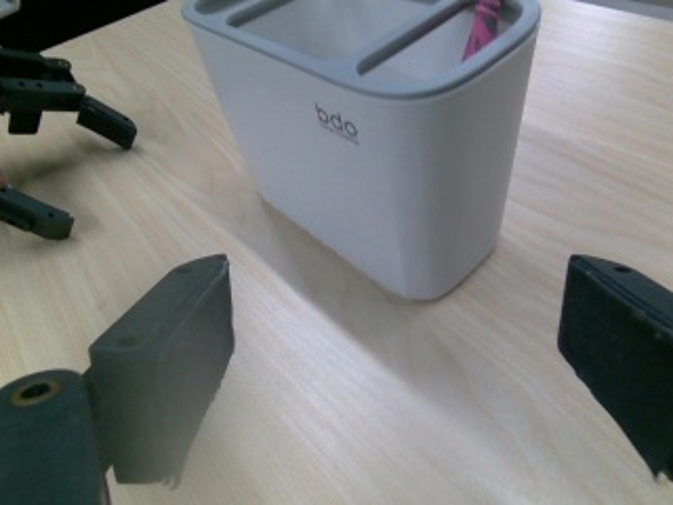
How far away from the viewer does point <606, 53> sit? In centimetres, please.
It's about 33.4 centimetres away.

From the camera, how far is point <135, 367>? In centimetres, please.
I'd say 6.4 centimetres.

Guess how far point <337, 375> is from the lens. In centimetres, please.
Around 19.9 centimetres.

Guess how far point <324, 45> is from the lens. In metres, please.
That's 0.238 metres.

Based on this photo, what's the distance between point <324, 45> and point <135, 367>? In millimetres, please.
Estimated: 214 millimetres.

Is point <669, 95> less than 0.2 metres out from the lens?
Nope

